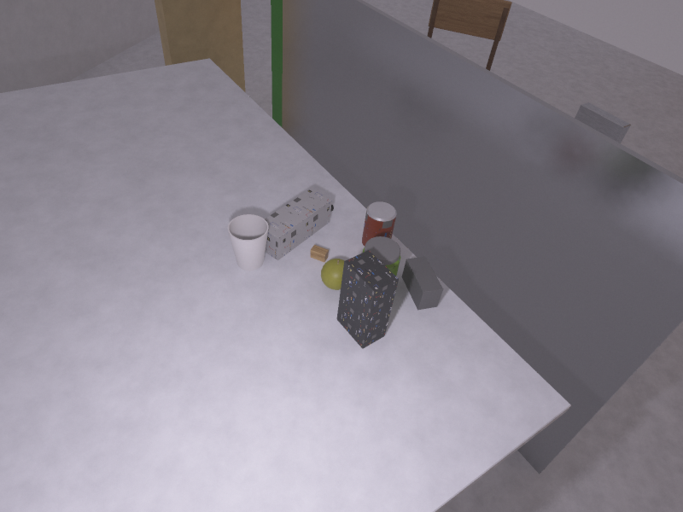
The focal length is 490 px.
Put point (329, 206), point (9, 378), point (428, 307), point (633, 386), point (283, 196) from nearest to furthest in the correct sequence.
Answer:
point (9, 378)
point (428, 307)
point (329, 206)
point (283, 196)
point (633, 386)

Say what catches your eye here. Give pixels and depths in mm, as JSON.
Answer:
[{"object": "block", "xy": [422, 282], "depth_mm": 1087}, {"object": "cup", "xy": [248, 249], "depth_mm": 1091}, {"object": "box", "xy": [296, 223], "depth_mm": 1175}]

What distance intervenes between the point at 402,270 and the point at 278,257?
304mm

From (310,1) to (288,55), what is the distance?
0.308m

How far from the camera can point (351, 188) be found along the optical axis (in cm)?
204.8

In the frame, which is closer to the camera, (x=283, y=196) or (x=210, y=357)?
(x=210, y=357)

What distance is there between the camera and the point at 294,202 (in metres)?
1.230

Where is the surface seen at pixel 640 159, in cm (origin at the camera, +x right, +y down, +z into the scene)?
(63.3, -20.5, 103.1)

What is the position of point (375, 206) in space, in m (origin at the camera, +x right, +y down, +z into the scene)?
(0.082, -0.120, 1.190)

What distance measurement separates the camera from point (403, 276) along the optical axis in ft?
3.841

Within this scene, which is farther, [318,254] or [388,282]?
[318,254]

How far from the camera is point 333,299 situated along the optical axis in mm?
1113

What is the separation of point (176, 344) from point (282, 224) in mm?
367

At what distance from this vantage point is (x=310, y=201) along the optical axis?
48.73 inches

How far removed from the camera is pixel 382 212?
1.176m

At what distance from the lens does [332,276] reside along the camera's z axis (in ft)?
3.569

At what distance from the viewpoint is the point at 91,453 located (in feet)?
2.701

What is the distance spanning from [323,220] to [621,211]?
700 millimetres
